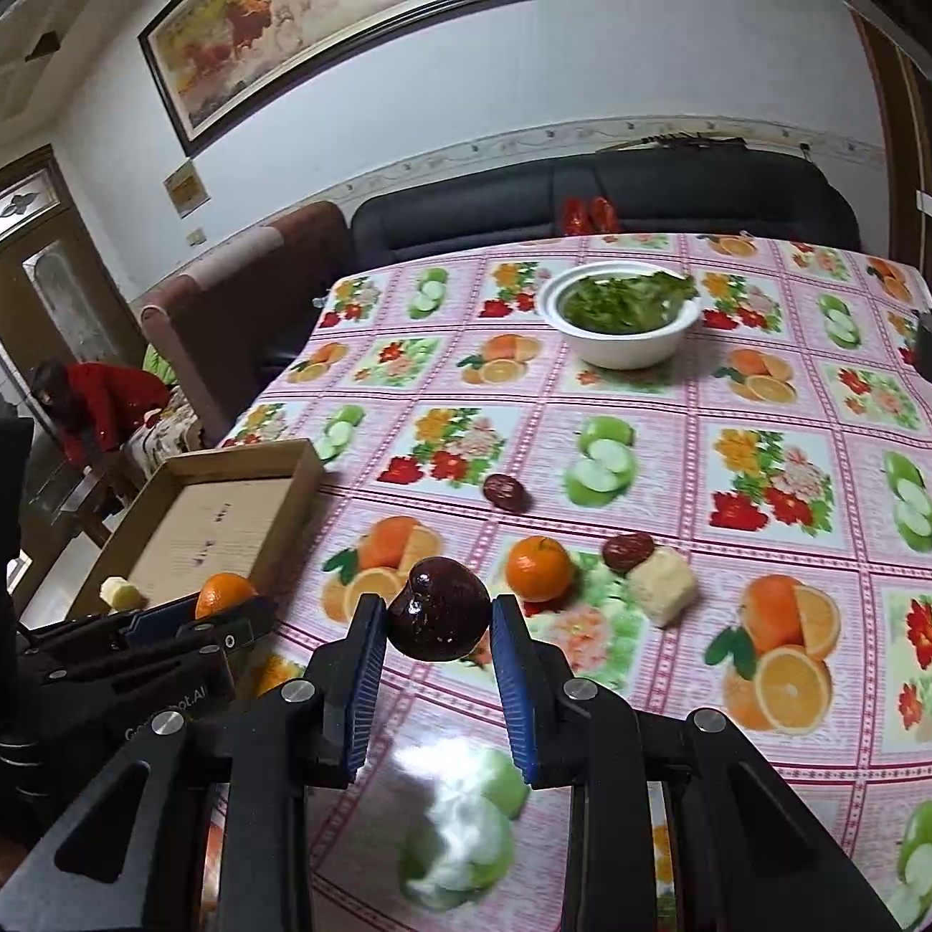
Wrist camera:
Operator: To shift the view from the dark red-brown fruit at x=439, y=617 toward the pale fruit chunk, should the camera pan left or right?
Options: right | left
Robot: right
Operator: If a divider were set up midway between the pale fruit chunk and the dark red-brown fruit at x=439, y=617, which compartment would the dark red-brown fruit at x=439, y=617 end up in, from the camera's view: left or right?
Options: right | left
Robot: left
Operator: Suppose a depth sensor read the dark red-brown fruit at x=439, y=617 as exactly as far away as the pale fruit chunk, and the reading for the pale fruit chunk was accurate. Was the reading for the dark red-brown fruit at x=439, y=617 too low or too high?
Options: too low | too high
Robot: too high
